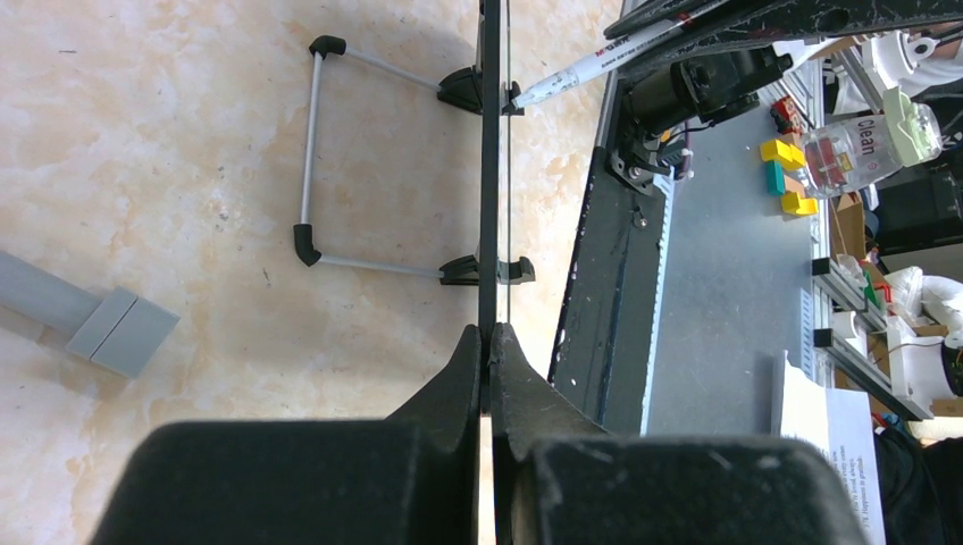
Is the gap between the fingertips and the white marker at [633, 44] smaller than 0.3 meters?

Yes

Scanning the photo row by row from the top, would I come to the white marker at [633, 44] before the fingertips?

Yes

